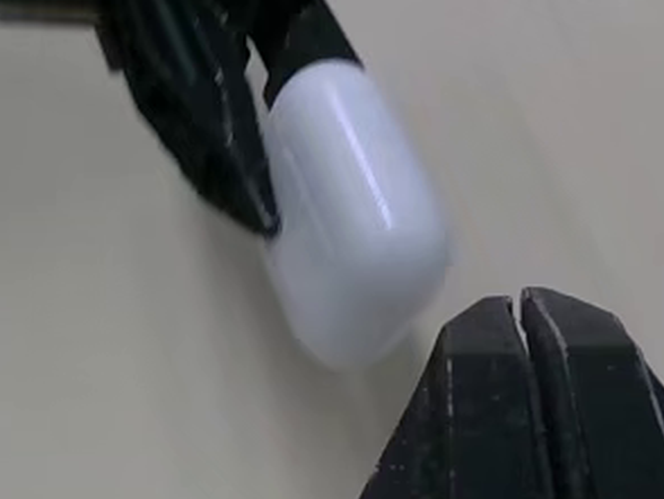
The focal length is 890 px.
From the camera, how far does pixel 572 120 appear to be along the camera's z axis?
14.88 inches

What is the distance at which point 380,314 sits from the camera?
0.504 feet

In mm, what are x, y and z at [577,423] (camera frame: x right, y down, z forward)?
(19, 13, 66)

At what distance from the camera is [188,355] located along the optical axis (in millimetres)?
297

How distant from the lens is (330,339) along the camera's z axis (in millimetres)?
161

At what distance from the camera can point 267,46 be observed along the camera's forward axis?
0.22 metres

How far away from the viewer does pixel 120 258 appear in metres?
0.32

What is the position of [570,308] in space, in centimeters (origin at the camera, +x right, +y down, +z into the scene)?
(2.3, 0.6, 8.4)

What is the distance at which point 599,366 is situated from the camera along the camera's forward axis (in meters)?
0.07

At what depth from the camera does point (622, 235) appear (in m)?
0.34

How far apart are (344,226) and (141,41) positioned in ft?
0.22

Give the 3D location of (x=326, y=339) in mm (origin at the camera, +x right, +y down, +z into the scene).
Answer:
(-1, 16, 162)

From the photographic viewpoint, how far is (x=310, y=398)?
29.0 centimetres

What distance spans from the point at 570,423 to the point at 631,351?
0.037ft
